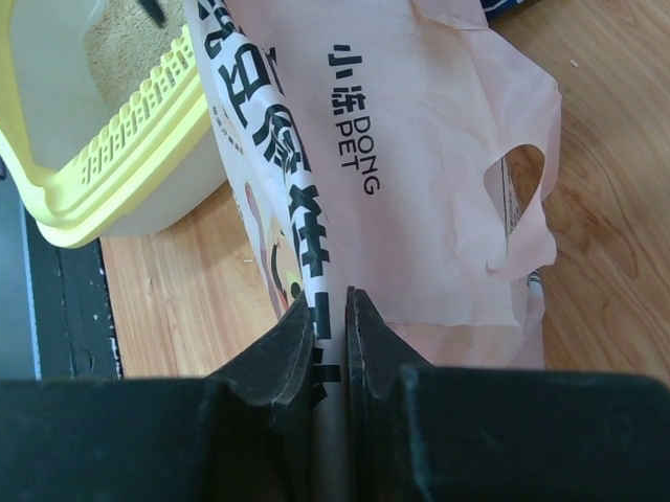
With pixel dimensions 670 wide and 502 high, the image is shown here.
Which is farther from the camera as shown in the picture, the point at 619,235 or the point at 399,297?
the point at 619,235

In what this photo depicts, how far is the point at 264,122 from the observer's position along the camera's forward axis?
0.446 feet

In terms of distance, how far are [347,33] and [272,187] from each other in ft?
0.287

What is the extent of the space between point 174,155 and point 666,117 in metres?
0.266

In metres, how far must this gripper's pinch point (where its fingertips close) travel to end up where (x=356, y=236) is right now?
0.028

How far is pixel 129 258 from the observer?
0.419m

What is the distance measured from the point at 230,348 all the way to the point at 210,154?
14.3 centimetres

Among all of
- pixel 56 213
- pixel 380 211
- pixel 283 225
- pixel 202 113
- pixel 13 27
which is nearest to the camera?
pixel 283 225

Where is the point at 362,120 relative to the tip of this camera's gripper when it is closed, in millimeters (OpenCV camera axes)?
(18, -67, 23)

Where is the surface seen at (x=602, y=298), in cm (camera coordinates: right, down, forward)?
(13.0, 2.3, 21.8)

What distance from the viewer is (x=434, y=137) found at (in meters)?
0.170

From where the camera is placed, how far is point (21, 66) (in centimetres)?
42.7

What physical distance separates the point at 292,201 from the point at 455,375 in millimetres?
93

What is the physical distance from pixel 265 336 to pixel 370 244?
0.066 metres

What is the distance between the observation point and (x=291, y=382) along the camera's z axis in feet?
0.249

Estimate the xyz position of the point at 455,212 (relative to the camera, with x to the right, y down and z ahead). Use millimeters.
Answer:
(43, -14, 161)

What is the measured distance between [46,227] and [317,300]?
1.008 feet

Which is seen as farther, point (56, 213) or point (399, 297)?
point (56, 213)

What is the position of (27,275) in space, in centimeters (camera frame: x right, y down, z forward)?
(-34.8, 2.8, 50.2)

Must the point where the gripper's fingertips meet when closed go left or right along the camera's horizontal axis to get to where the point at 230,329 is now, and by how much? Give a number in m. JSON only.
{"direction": "left", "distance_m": 0.072}

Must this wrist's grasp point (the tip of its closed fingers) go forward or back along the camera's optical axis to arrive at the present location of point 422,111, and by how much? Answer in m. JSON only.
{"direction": "forward", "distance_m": 0.024}

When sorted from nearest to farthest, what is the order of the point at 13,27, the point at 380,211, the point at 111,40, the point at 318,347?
the point at 318,347 < the point at 380,211 < the point at 13,27 < the point at 111,40

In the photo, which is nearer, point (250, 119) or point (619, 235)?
point (250, 119)

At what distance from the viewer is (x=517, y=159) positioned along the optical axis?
9.83 inches

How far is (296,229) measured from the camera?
11.7cm

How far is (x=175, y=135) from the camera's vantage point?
27.2cm

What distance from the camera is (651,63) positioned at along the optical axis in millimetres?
224
